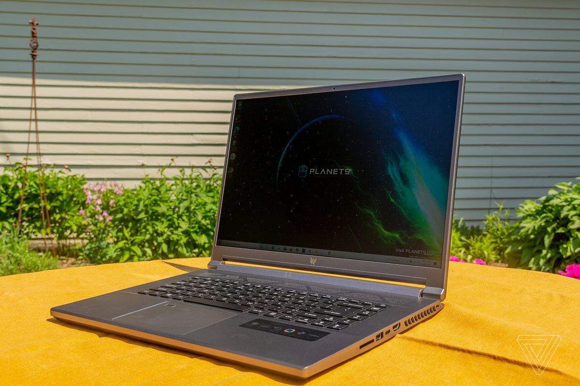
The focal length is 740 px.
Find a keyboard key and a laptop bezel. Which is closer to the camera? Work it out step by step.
Keyboard key: at (217, 304), depth ≈ 81.0 cm
Laptop bezel: at (342, 263), depth ≈ 93.7 cm
Compare the depths: 81.0 < 93.7
Closer: keyboard key
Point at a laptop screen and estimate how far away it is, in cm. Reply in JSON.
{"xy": [342, 174], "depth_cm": 95.5}
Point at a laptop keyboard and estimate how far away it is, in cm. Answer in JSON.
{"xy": [269, 302], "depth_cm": 80.6}
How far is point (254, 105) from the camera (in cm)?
106.0
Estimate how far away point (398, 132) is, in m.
0.919
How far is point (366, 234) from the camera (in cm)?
92.5
